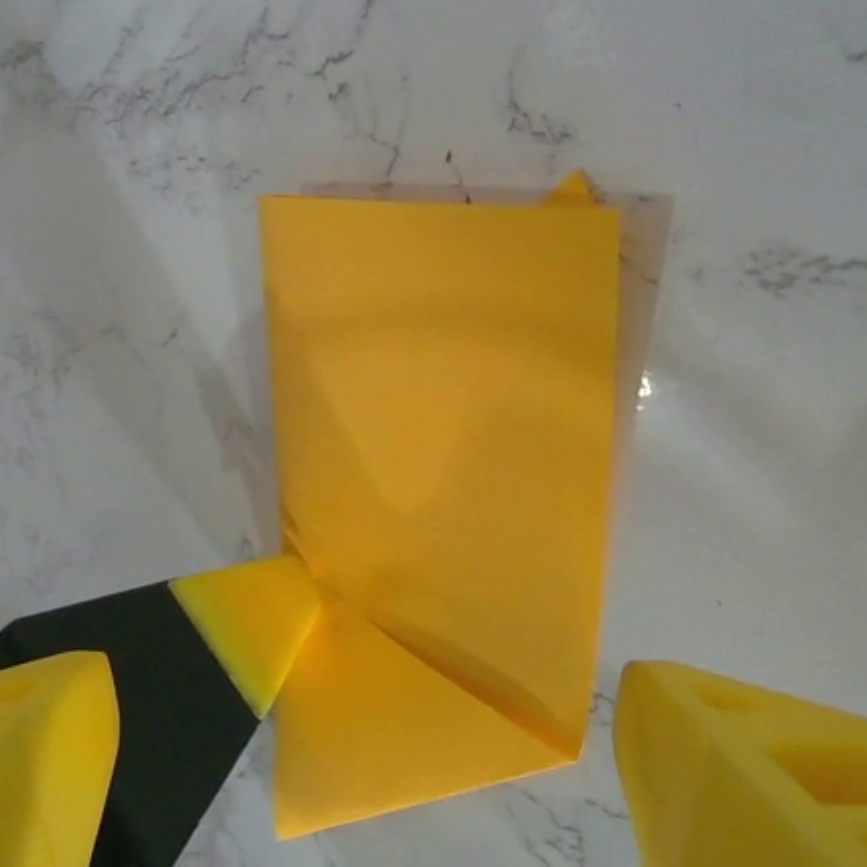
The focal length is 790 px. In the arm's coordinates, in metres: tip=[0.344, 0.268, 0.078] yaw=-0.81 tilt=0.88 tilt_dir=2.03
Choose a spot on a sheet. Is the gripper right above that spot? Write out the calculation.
Sheet: at (443, 429)
Spot straight below the gripper: (652, 558)
Error right in the image ≈ -0.044 m
Error up in the image ≈ 0.016 m
Image right, in the arm's axes = (cos(yaw), sin(yaw)) = (cos(-0.81), sin(-0.81)) = (0.689, -0.724)
Image up, in the arm's axes = (-sin(yaw), cos(yaw)) = (0.724, 0.689)
Move = error right × image right + error up × image up = -0.044 × (0.689, -0.724) + 0.016 × (0.724, 0.689) = (-0.019, 0.043) m
Target = tip + move = (0.344, 0.268) + (-0.019, 0.043) = (0.325, 0.311) m
Length of the move = √((-0.019)² + 0.043²) = 0.047 m
Lined up (within 0.02 m)? 0.047 ≥ 0.02, so no
